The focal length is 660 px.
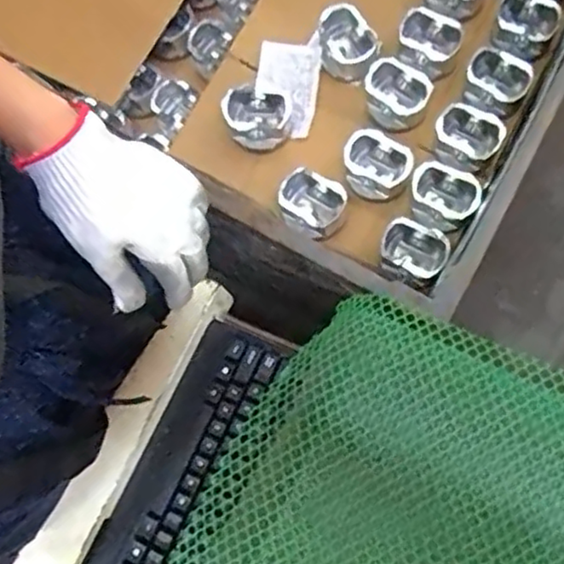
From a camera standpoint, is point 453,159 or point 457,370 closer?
point 457,370

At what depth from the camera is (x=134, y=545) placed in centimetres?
64.5

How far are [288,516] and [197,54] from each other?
826mm

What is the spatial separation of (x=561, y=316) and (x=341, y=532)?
97.9cm

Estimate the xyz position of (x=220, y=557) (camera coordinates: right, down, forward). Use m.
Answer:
(-0.052, 0.234, 0.556)

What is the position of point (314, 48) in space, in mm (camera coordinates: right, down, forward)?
(54, -366, 1059)

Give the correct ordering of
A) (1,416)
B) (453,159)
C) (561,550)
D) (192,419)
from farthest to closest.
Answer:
1. (453,159)
2. (192,419)
3. (561,550)
4. (1,416)

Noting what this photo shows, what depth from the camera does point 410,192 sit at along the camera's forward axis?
37.80 inches

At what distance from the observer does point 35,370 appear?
47.5 cm

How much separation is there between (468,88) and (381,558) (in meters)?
0.724

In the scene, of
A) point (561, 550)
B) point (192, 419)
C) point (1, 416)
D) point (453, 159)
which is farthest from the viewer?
point (453, 159)

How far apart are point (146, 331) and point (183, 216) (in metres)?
0.139

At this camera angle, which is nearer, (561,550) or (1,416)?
(1,416)

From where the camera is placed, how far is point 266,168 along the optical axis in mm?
1050

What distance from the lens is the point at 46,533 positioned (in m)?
0.661

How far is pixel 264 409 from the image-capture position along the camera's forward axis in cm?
61.1

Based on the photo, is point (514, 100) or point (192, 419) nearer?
point (192, 419)

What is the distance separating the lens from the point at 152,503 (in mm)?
657

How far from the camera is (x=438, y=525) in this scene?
535 millimetres

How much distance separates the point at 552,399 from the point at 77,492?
0.450 m

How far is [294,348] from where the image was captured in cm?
68.1

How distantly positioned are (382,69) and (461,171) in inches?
8.14

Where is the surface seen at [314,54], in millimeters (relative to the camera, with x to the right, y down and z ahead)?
(55, -358, 1061)
